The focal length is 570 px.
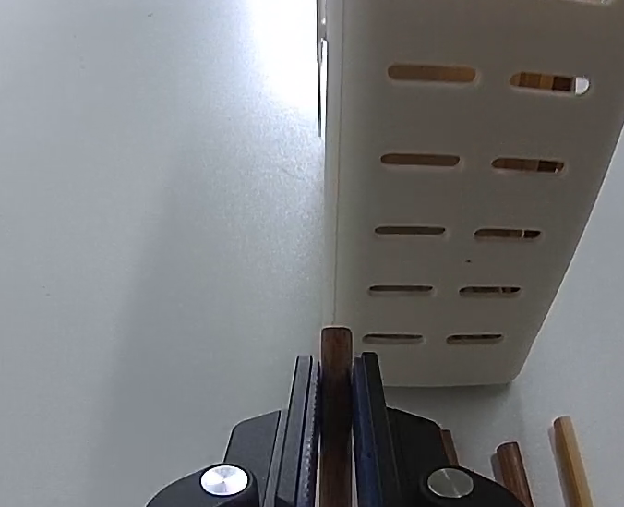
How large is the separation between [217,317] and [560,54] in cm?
17.1

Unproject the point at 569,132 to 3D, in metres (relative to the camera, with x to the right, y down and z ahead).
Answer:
(0.062, -0.029, 0.125)

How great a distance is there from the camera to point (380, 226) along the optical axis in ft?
0.495

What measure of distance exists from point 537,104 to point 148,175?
0.229 metres

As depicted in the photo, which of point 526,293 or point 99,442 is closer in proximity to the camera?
point 526,293

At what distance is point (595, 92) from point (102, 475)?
0.194 metres

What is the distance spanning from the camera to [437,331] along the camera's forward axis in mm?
180

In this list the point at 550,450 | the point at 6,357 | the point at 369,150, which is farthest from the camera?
the point at 6,357

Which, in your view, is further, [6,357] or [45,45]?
[45,45]

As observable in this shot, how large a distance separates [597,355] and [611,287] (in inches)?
1.73

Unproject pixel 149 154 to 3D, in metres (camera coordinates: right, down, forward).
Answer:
(-0.094, -0.056, 0.313)

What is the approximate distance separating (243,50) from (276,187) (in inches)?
6.67

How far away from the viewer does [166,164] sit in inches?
12.05

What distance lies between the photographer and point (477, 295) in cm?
16.8

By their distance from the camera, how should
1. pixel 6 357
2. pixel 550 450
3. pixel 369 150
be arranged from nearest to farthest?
pixel 369 150 → pixel 550 450 → pixel 6 357

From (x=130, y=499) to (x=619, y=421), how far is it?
18.7 centimetres

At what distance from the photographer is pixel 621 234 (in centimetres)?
27.2

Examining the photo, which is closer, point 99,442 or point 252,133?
point 99,442

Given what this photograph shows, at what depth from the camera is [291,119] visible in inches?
13.36

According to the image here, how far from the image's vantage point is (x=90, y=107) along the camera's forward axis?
352 mm

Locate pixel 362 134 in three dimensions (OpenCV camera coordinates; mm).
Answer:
(12, -28, 131)

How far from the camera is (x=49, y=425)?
0.194 meters

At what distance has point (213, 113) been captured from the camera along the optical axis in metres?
0.343
